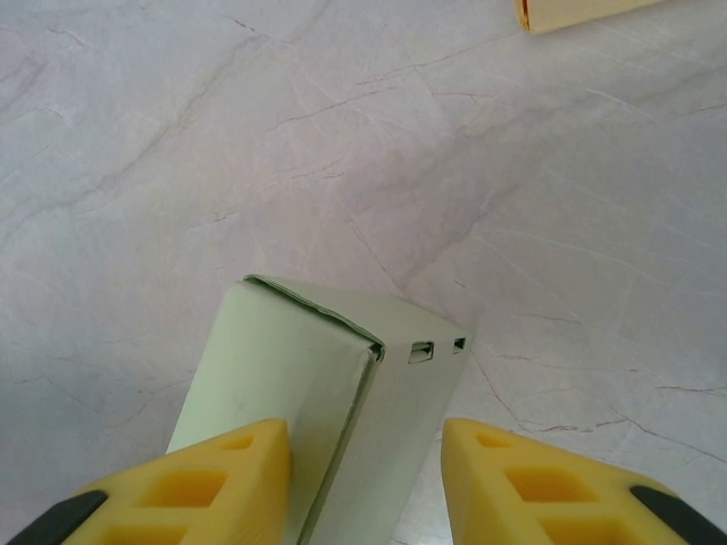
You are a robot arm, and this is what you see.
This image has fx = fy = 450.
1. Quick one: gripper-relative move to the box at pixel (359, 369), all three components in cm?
left 0.1 cm; up 1.7 cm; forward 0.3 cm
